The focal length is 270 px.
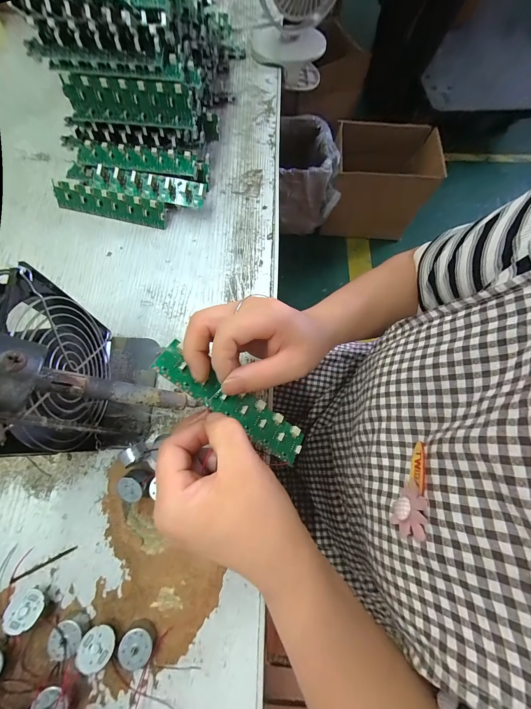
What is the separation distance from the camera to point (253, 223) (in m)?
0.34

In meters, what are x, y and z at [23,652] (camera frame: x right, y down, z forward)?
(-0.185, 0.228, 0.196)

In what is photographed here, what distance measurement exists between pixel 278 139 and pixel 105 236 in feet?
0.93

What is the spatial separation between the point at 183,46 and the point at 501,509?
20.03 inches

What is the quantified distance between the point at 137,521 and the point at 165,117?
0.43 metres

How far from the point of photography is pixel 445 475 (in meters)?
0.17

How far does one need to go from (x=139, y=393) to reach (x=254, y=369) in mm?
77

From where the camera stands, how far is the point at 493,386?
0.572ft

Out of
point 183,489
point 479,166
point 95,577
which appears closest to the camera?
point 183,489

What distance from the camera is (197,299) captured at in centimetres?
30.2

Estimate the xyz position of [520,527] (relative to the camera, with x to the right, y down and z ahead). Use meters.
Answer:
(0.131, 0.089, 0.138)

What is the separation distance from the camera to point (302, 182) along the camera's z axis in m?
0.95

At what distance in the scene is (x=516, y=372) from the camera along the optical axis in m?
0.16

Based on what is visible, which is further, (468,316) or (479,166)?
(479,166)

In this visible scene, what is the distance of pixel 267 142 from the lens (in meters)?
0.39

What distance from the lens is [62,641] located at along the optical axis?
187 mm

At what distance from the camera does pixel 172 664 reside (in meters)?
0.20

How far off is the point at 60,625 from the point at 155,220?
388 millimetres

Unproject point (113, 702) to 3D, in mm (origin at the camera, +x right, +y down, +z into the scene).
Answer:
(-112, 256, 190)

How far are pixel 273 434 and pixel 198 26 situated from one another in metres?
0.47

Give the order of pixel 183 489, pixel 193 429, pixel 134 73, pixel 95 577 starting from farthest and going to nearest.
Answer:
1. pixel 134 73
2. pixel 95 577
3. pixel 193 429
4. pixel 183 489

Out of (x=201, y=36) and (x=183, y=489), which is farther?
(x=201, y=36)

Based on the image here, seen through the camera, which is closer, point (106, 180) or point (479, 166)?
point (106, 180)
